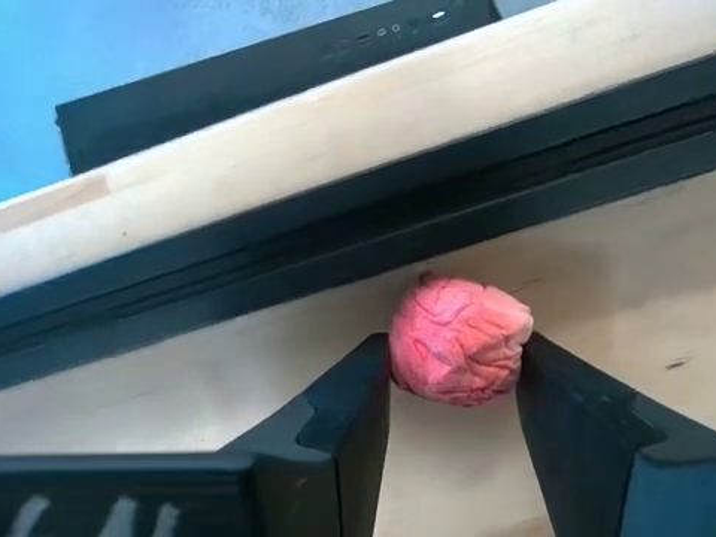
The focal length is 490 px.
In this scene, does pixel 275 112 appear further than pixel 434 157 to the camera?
Yes

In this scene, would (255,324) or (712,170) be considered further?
(255,324)

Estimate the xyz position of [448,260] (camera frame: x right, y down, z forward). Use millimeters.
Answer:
(21, -2, 108)

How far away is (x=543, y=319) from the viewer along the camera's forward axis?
105 mm

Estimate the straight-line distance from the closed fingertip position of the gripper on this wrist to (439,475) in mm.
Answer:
31

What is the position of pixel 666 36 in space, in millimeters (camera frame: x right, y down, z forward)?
(64, -48, 94)

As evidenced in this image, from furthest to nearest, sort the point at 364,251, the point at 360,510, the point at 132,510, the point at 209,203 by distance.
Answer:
the point at 209,203, the point at 364,251, the point at 360,510, the point at 132,510

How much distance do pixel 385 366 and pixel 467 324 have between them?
0.68 inches

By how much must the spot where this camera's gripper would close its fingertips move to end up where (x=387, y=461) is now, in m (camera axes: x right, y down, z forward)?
(-0.016, 0.028, 0.009)

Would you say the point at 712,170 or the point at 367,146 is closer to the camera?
the point at 712,170

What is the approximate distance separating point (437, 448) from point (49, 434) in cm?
10.3

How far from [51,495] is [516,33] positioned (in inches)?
4.25

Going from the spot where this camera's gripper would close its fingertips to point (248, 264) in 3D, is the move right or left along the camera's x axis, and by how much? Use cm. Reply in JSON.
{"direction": "left", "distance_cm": 4.5}

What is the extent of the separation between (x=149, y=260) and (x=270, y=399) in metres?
0.04

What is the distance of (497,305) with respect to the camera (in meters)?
0.09

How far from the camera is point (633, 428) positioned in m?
0.06

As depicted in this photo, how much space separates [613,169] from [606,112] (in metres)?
0.01

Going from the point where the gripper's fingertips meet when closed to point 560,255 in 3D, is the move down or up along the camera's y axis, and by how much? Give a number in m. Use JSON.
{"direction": "up", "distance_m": 0.022}

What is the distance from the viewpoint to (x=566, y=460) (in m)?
0.07

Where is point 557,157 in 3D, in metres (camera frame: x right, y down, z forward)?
(0.037, -0.021, 0.086)

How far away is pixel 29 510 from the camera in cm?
3.9

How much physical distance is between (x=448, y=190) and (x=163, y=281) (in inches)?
2.46

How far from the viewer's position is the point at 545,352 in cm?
8.9

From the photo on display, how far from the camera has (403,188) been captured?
0.09m

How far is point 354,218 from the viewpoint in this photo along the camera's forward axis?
96 millimetres

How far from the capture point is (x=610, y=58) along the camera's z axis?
0.317 feet

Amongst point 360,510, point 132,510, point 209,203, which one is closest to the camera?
point 132,510
